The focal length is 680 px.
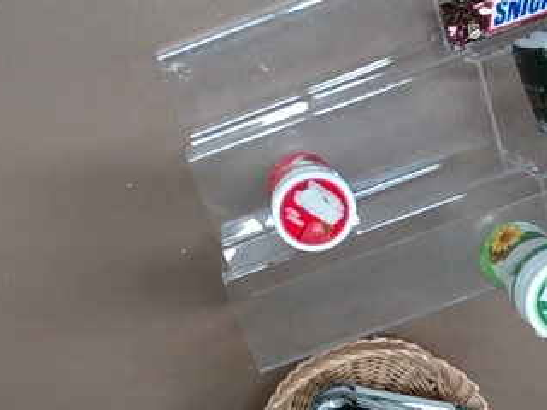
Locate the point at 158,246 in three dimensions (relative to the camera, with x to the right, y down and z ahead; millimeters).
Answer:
(-103, 37, 605)

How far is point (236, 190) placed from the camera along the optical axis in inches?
23.25

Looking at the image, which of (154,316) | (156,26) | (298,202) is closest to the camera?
(298,202)

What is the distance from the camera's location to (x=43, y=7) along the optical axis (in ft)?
1.80

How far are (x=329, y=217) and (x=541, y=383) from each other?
14.19 inches

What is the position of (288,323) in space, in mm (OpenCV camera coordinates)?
(11, 89, 509)

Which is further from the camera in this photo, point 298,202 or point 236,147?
point 236,147

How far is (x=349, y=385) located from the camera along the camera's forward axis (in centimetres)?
60.8

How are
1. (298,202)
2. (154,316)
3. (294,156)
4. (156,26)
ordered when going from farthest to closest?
(154,316) → (156,26) → (294,156) → (298,202)

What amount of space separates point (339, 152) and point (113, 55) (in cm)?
20.7

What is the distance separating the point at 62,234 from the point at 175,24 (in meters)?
0.21

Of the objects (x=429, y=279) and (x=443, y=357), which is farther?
(x=443, y=357)

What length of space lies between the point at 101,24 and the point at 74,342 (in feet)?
0.94

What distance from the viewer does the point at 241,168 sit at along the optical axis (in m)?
0.58

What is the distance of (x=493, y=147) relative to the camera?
0.59m

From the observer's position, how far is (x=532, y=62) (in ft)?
1.57

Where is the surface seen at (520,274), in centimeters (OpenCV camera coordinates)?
(13.8, 3.9, 38.5)

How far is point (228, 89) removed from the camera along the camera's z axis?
22.40 inches

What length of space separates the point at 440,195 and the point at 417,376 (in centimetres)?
17.1

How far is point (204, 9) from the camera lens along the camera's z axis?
1.814 feet

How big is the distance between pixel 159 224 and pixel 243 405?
0.19 meters

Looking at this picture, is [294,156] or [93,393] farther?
[93,393]

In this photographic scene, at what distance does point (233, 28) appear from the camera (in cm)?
55.5
